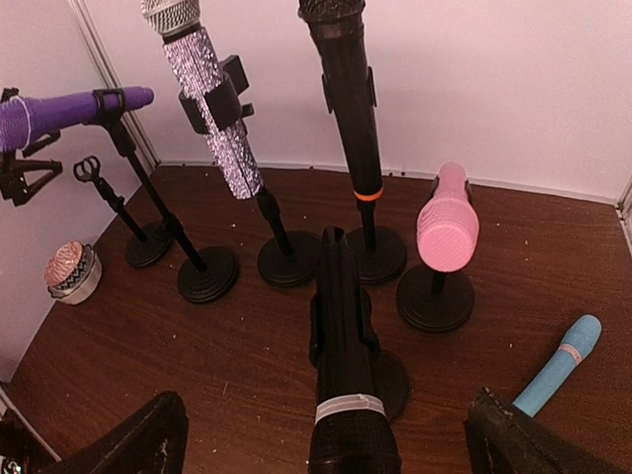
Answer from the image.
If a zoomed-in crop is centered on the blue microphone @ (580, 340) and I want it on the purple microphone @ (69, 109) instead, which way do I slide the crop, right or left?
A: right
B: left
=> B
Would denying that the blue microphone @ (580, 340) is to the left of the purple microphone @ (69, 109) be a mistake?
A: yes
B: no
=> B
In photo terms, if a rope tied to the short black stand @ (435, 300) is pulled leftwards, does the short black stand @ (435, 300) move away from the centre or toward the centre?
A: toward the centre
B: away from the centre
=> A
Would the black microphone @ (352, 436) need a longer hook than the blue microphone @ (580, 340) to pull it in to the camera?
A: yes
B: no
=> B
